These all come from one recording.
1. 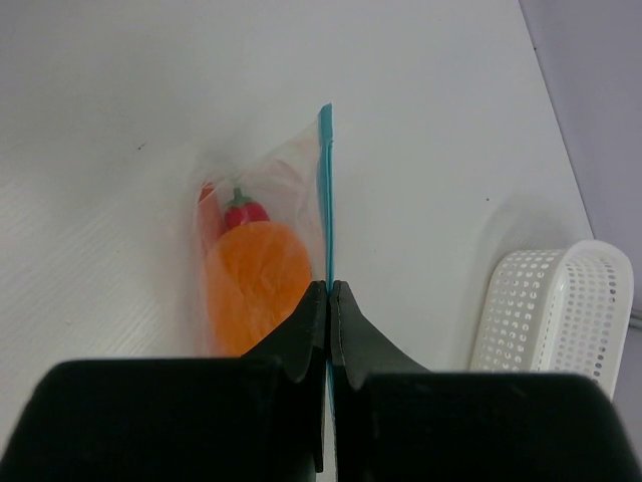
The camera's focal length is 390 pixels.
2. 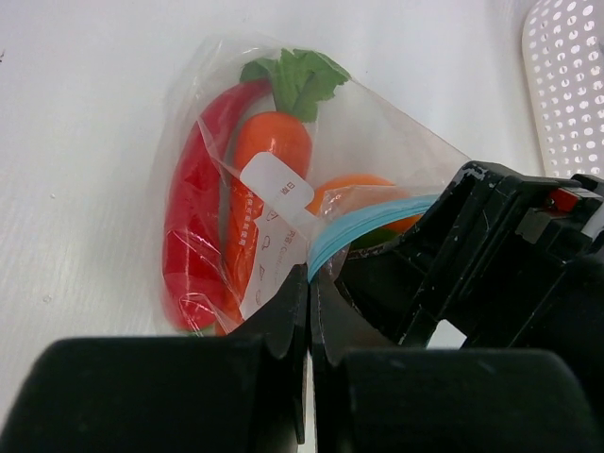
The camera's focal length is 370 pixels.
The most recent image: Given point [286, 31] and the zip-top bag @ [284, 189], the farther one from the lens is point [286, 31].
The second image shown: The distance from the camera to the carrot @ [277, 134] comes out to 0.206 metres.
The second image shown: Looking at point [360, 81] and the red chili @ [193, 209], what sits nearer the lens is the red chili @ [193, 209].
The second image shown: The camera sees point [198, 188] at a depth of 0.206 metres.
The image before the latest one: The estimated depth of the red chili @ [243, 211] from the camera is 0.278 metres.
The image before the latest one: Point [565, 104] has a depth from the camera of 0.516 metres.
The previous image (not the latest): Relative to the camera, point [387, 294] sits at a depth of 0.385 metres.
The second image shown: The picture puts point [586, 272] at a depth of 0.107 metres.
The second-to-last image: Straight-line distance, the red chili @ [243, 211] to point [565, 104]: 0.474 metres.
